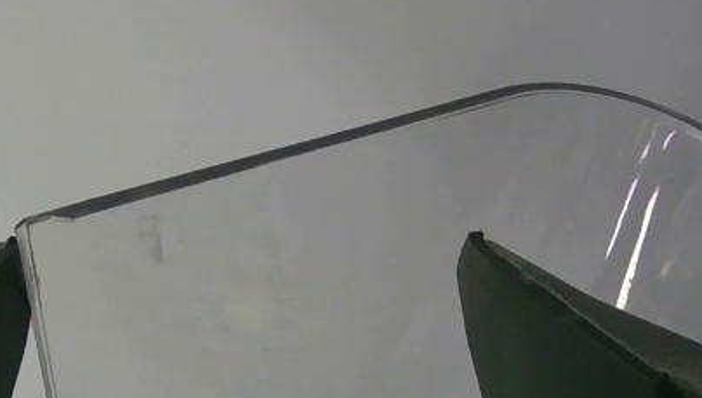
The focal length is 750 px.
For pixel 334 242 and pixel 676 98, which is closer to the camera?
pixel 676 98

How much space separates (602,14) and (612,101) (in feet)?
0.111

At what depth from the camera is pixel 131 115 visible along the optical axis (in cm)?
31.8

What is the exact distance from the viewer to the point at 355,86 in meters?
0.299

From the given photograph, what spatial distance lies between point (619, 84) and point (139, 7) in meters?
0.186

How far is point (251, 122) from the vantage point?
313 millimetres

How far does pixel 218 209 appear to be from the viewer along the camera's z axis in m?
0.328

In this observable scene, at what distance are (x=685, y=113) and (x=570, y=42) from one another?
51mm

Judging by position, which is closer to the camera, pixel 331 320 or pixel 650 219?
pixel 650 219

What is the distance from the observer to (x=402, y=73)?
0.295 m

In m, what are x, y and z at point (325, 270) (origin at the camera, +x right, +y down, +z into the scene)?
(-0.012, 0.030, 0.325)

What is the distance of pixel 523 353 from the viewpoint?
12.1cm

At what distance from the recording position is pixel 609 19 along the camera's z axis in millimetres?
276

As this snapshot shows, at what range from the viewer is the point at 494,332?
135 millimetres

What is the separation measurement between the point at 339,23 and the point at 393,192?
0.236 feet

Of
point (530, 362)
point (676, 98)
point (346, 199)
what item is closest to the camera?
point (530, 362)

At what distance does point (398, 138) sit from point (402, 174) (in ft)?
0.049

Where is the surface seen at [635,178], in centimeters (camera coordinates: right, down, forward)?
(10.6, -0.8, 29.9)

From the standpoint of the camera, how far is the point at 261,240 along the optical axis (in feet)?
1.069

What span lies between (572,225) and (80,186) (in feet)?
0.707

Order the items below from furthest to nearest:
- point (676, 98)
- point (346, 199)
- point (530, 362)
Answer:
1. point (346, 199)
2. point (676, 98)
3. point (530, 362)

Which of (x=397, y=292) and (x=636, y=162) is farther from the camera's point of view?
(x=397, y=292)

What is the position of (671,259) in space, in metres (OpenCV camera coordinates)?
(0.122, 0.023, 0.308)
